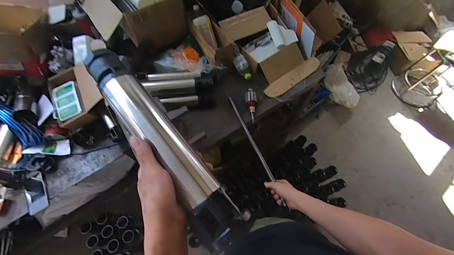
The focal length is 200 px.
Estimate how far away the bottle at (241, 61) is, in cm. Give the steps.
Edges: (233, 45), (251, 77)
Actual span ≈ 18.2 cm
Span in the image = √((251 - 233)² + (77 - 45)²) = 37 px
Depth = focal length × actual span / span in the image = 200 × 18.2 / 37 = 98.4 cm
